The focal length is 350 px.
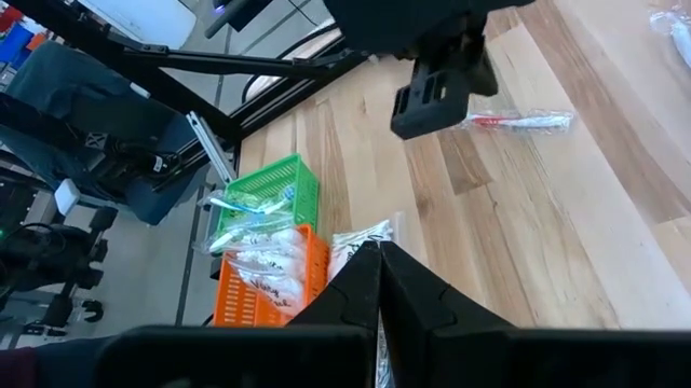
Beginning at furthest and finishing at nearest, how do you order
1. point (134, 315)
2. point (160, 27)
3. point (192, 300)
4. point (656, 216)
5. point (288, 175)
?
point (160, 27)
point (134, 315)
point (192, 300)
point (288, 175)
point (656, 216)

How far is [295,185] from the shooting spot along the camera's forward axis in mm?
443

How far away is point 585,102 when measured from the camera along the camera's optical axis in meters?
0.328

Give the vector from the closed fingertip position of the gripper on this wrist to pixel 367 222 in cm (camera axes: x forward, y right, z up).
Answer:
(31.4, 1.6, -1.4)

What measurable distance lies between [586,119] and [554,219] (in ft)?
0.334

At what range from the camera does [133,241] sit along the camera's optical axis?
2833mm

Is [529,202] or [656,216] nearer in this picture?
[656,216]

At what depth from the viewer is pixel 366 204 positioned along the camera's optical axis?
43.6 cm

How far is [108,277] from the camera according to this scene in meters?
2.829

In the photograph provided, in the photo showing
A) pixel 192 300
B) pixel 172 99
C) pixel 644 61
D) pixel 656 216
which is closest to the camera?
pixel 656 216

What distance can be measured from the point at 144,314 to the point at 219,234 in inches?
88.64

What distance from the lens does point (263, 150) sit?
2.060ft

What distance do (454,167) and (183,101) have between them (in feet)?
1.539

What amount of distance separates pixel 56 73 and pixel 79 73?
0.254 feet

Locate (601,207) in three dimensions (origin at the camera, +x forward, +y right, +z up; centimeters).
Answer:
(28.6, 21.1, -1.0)

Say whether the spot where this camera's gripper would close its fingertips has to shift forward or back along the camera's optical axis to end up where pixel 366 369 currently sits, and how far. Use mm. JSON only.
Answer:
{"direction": "back", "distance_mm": 72}

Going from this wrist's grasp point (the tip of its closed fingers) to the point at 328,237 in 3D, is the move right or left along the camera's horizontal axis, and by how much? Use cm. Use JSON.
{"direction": "left", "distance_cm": 3.2}

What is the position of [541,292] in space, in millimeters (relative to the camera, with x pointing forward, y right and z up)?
(287, 161, -80)

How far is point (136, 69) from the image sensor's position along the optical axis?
0.532m

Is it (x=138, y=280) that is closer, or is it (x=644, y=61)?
(x=644, y=61)

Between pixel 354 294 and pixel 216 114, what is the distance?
0.644 metres

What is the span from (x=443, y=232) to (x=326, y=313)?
0.316 meters

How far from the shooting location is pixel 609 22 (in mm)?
346

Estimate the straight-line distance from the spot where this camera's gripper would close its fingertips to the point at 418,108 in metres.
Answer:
0.155

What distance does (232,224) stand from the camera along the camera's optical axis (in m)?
0.481

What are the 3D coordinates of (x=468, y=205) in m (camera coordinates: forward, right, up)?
(0.357, 0.124, -0.010)

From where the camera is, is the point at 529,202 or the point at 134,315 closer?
the point at 529,202
